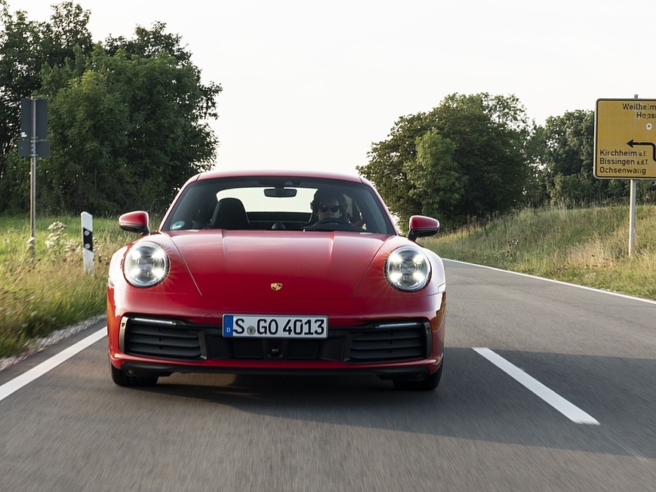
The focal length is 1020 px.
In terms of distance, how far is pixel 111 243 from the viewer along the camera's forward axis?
18238 millimetres

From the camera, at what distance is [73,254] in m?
14.2

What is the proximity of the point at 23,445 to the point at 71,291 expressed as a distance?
6074 millimetres

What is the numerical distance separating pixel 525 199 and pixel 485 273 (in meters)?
56.5

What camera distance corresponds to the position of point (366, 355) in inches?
227

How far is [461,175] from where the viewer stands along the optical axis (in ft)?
230

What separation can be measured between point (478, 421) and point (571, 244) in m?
26.0

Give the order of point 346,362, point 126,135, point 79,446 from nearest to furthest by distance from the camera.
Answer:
point 79,446 < point 346,362 < point 126,135

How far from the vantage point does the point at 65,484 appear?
4.14 m

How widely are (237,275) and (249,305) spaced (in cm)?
22

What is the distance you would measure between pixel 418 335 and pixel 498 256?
1057 inches

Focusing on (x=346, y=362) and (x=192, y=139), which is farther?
(x=192, y=139)

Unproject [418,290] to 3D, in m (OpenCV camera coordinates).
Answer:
(0.52, 0.25, 5.96)

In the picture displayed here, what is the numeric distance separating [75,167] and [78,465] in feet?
150

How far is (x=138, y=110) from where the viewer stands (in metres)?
52.6

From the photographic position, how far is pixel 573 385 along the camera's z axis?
22.5 feet

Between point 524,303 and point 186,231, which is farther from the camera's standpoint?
point 524,303

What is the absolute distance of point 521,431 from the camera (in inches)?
212

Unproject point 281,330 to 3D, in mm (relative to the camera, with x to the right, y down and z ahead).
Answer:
(-256, 463, 5655)

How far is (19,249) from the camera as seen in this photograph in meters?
18.0

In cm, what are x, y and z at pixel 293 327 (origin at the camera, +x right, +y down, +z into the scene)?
(-19, 45, 566)

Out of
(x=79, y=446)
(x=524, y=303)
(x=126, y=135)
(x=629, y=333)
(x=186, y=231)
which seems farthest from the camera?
(x=126, y=135)

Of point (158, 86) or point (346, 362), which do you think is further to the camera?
point (158, 86)
